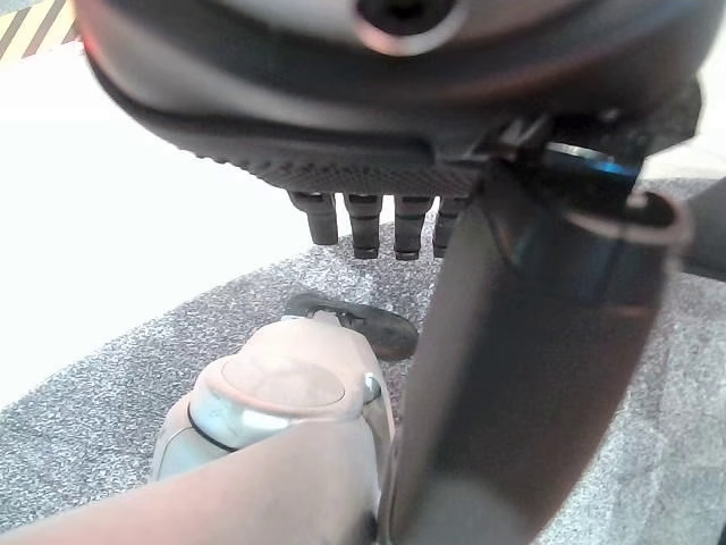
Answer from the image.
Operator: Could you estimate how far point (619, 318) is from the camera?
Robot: About 5.5 cm.
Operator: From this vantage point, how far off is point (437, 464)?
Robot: About 7.8 cm.
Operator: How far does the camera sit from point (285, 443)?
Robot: About 12.9 cm.
